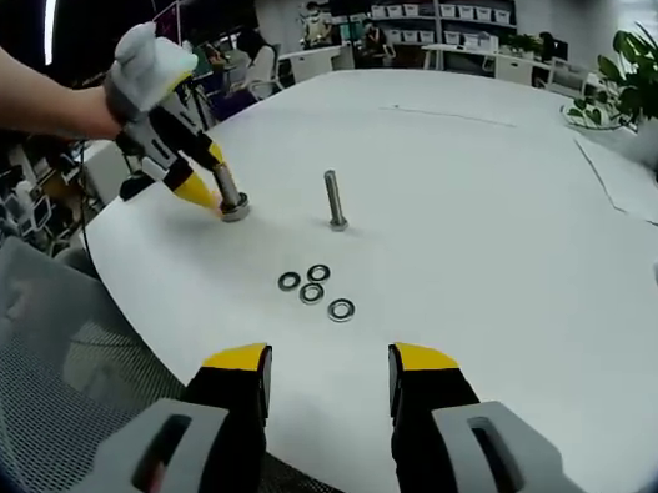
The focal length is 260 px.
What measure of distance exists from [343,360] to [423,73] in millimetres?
1014

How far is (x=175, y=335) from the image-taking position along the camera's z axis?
0.628ft

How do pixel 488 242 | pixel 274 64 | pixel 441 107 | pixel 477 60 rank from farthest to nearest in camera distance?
pixel 477 60, pixel 274 64, pixel 441 107, pixel 488 242

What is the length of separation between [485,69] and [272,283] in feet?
15.531

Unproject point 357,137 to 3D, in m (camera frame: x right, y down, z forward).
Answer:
(0.048, -0.175, 0.400)

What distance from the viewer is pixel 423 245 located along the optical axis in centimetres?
22.1

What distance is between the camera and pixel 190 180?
0.236 meters

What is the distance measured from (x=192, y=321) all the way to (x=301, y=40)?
17.506 ft

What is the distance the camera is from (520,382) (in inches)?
4.78

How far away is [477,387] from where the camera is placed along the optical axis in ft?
0.426

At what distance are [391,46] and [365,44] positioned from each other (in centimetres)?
59.5

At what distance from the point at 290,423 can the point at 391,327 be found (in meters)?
0.094

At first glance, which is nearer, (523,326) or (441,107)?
(523,326)

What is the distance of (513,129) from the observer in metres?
0.369

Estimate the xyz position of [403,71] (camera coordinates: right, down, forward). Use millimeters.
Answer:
(295, -663, 818)

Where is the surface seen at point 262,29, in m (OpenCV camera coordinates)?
(-1.324, -4.425, 3.895)

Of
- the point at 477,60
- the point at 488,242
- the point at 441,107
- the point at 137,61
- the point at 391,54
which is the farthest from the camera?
the point at 391,54

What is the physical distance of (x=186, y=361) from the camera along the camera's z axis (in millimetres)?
173

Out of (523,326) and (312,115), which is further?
(312,115)

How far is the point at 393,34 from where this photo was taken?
3690mm

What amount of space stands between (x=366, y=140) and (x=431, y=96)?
31.6 cm

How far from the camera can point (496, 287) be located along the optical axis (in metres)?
0.176

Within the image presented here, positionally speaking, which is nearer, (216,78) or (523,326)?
(523,326)
